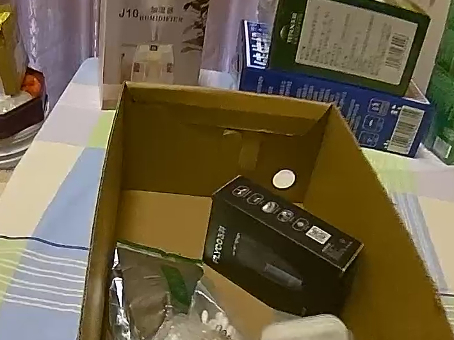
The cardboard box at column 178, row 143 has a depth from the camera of 48.0 cm.
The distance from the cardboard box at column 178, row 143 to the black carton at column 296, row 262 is 18.1 cm.
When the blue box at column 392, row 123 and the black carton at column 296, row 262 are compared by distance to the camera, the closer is the black carton.
